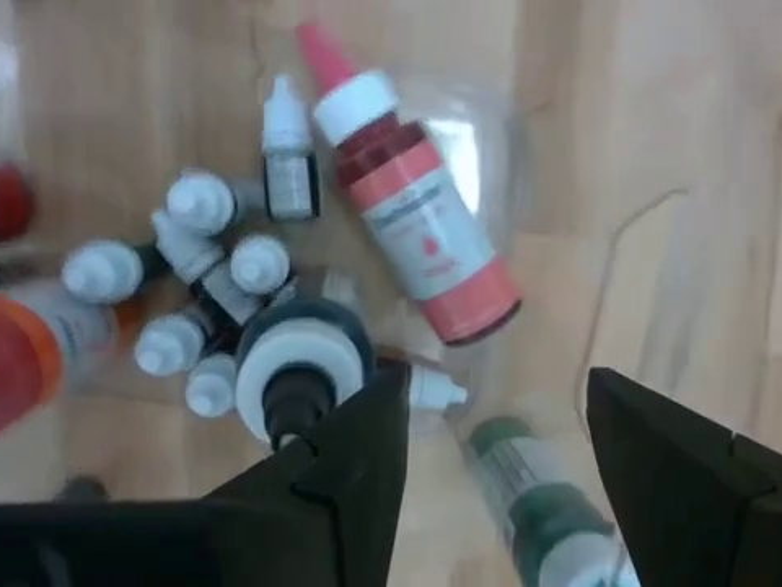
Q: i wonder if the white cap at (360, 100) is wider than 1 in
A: no
